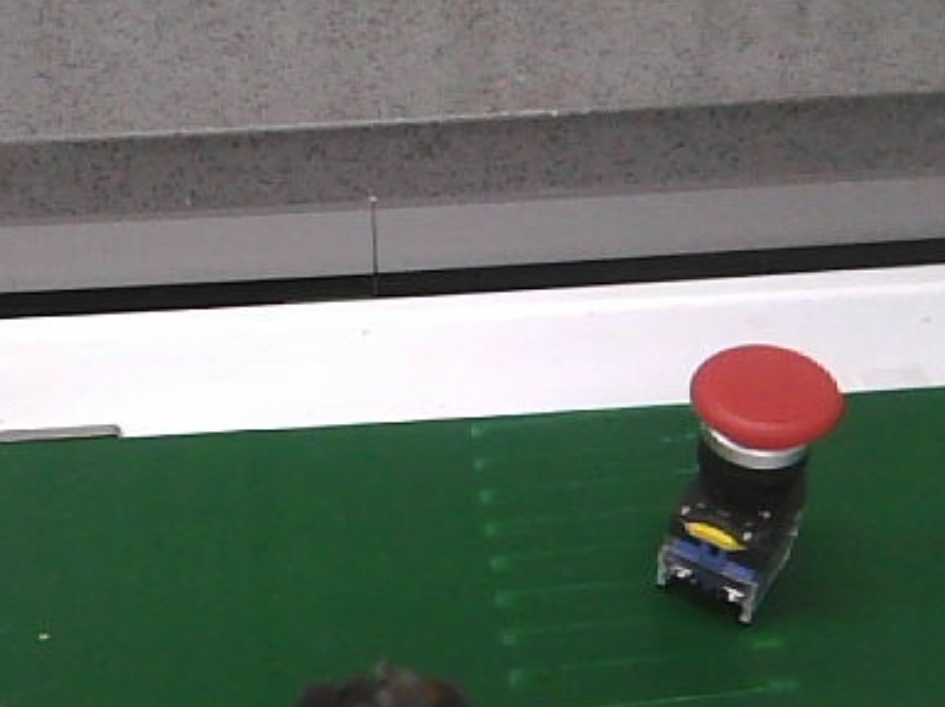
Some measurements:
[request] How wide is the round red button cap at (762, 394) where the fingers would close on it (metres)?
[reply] 0.039 metres.
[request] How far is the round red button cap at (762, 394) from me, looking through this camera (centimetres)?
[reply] 32.9 centimetres.
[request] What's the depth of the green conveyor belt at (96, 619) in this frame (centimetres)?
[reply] 37.0 centimetres.
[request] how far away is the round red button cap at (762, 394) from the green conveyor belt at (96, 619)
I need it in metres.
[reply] 0.206 metres.
